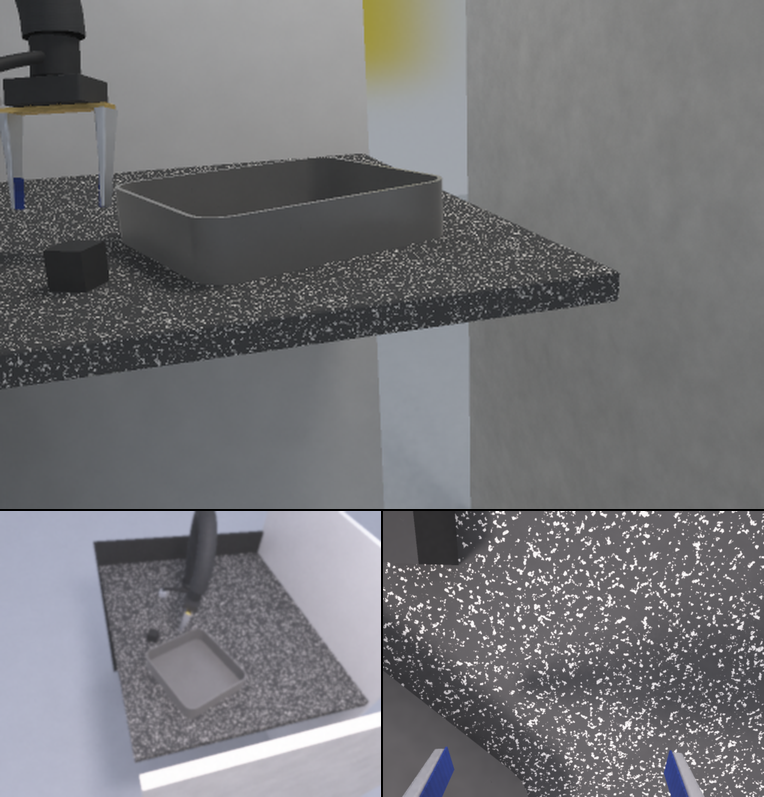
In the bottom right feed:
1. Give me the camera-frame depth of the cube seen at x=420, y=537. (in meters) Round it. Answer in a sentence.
The cube seen at x=420, y=537 has a depth from the camera of 0.12 meters.
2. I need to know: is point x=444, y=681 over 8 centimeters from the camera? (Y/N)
Y.
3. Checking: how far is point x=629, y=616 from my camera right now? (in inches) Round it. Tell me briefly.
Along the camera's viewing axis, point x=629, y=616 is 7 inches out.
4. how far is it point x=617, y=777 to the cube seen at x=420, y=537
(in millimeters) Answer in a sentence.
Going straight from point x=617, y=777 to the cube seen at x=420, y=537 covers 187 millimeters.
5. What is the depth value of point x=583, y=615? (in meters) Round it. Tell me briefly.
The z-distance from the camera to point x=583, y=615 is 0.17 meters.
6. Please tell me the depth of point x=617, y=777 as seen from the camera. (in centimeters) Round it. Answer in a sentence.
Relative to the camera, point x=617, y=777 sits at a depth of 20 centimeters.
